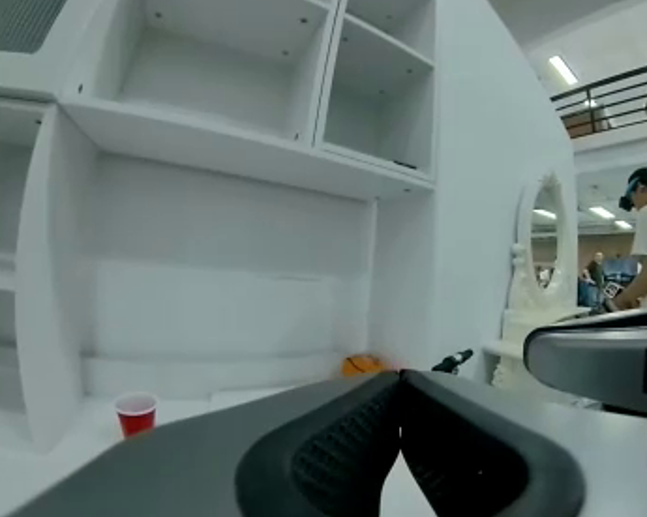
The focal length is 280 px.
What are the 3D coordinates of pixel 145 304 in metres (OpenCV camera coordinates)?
(-0.400, 0.103, 0.615)

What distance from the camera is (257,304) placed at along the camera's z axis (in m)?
0.713

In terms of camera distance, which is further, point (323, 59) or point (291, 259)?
point (291, 259)

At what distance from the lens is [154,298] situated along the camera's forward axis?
0.623 metres

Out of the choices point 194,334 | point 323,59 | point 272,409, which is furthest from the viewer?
point 194,334

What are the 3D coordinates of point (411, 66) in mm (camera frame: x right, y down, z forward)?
(215, -524, 642)

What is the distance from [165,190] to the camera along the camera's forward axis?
62.9 cm

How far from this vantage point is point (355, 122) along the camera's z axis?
2.605ft

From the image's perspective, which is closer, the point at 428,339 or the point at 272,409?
the point at 272,409

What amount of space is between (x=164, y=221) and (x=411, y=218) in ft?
1.958

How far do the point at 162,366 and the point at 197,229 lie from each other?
0.320m

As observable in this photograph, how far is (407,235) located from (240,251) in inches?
16.65

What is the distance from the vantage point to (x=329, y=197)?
0.786m

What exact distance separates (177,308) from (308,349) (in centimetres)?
33.7

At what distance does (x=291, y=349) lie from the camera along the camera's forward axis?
2.426 feet

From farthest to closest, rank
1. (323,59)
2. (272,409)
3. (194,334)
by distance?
(194,334)
(323,59)
(272,409)

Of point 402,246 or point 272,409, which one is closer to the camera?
point 272,409

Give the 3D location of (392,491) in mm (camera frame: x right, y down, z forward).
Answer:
(96, 405, 405)

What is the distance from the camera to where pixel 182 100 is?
0.600m

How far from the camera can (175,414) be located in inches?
23.64

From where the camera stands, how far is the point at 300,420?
7.8 cm

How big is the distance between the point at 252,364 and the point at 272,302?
16.1cm

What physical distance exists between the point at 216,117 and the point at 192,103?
6.5 cm
